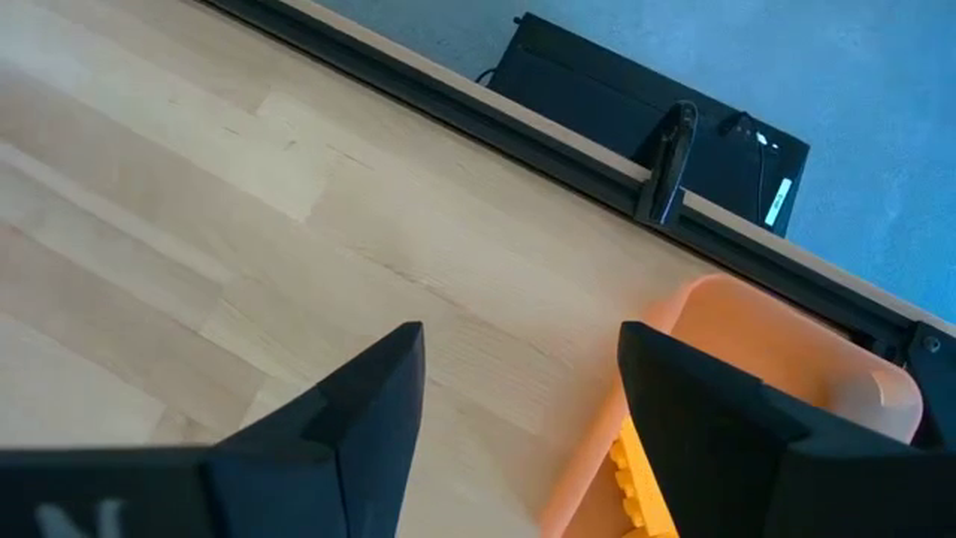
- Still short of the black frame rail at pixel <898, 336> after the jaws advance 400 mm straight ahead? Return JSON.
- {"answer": false}
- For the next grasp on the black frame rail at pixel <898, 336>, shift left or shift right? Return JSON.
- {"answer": "right"}
